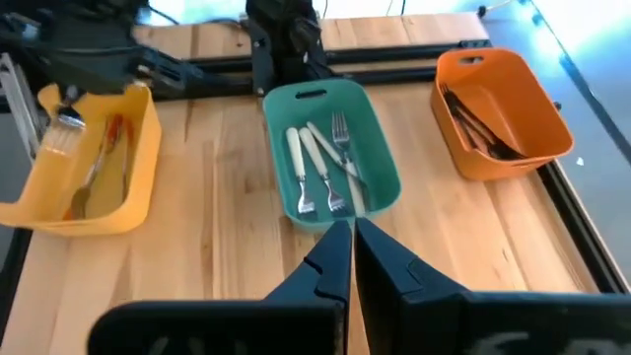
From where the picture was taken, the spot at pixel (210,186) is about 453 millimeters away.
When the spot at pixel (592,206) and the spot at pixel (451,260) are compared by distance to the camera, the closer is the spot at pixel (451,260).
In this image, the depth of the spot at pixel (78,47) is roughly 278 millimeters.
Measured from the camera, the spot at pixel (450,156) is 502 millimeters away.
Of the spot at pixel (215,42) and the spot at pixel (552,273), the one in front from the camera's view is the spot at pixel (552,273).
